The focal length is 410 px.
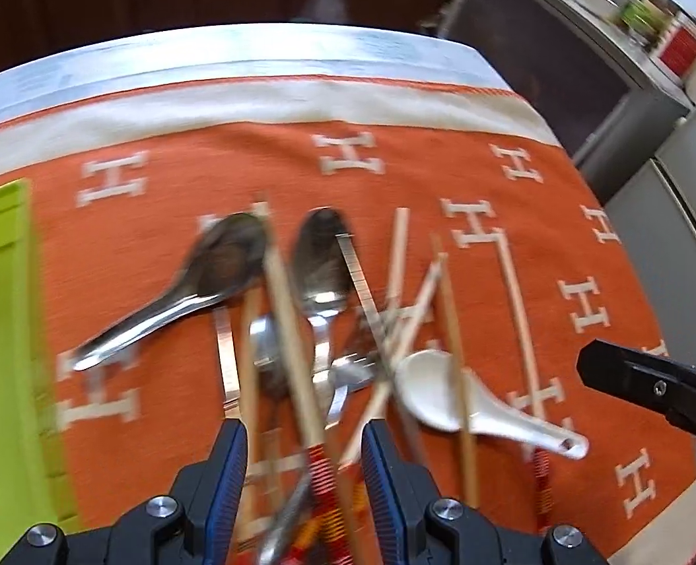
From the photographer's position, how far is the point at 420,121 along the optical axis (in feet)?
1.145

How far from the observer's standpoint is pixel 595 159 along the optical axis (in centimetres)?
64.4

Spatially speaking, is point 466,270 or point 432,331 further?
point 466,270

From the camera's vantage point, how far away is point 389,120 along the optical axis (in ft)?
1.106

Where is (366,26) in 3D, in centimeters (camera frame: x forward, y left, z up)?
(92.8, -7.1, 68.6)

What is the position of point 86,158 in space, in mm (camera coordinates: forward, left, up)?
(249, 191, 100)

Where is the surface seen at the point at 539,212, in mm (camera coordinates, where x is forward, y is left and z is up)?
(331, -172, 65)

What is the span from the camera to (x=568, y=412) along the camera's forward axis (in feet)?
0.788

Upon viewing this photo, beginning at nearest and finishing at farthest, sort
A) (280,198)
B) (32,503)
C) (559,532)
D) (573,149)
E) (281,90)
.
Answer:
(559,532) → (32,503) → (280,198) → (281,90) → (573,149)

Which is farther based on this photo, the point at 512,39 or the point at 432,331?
the point at 512,39

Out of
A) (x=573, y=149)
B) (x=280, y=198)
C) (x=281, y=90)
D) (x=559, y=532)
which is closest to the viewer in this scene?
(x=559, y=532)

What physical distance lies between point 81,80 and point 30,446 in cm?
35.4

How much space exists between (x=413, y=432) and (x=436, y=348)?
5.7cm

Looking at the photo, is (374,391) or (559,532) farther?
(374,391)

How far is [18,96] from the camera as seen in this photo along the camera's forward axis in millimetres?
279

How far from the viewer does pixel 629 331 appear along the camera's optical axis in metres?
0.296

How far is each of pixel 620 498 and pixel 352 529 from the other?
0.699ft

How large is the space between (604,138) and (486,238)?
548mm

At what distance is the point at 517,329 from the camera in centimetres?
26.1

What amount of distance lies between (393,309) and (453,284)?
5.2 centimetres

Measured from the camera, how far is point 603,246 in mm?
338

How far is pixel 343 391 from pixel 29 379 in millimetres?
158

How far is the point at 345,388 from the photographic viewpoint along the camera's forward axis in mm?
211
